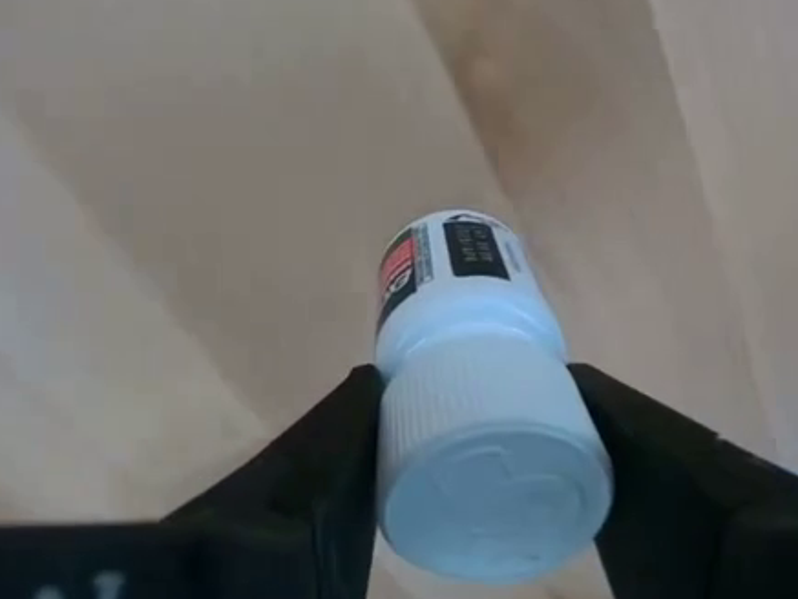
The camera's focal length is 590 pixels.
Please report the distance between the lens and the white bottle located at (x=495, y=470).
Around 2.9 inches.

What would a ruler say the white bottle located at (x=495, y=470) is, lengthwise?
Around 2.6 inches.

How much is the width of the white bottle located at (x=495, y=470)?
Around 1.1 inches.

